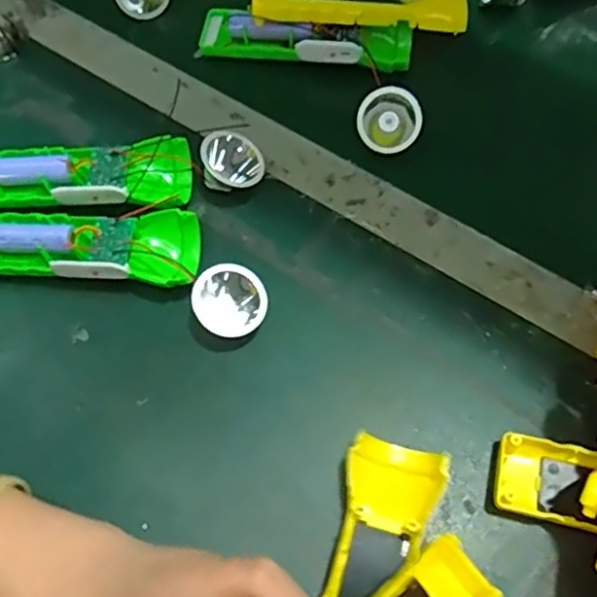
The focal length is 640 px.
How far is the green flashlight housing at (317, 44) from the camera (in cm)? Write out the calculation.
Opposite edges: (200, 31), (411, 48)
True size ≈ 16.5 cm
Size in the image = √((411 - 200)² + (48 - 31)²) = 212 px
Distance = focal length × true size / size in the image = 640 × 16.5 / 212 = 49.8 cm
